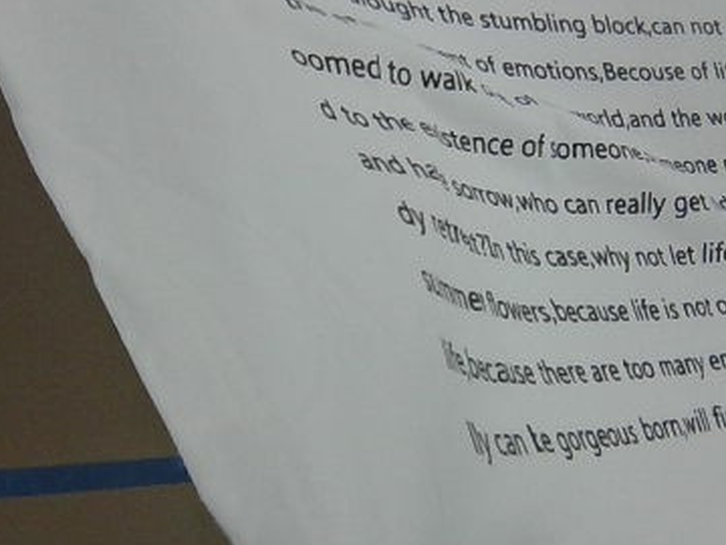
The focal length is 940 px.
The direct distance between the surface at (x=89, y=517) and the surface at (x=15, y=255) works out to 0.11 metres.
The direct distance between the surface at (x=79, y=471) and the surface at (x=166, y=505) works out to 0.04 metres.
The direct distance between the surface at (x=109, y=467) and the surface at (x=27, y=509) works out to 0.03 metres.
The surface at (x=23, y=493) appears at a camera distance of 0.36 metres.
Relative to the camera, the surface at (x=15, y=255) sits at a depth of 0.36 metres.
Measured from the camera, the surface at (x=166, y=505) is 0.38 metres away.
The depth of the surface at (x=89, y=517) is 0.37 metres.
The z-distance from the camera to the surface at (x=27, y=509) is 0.36 metres.
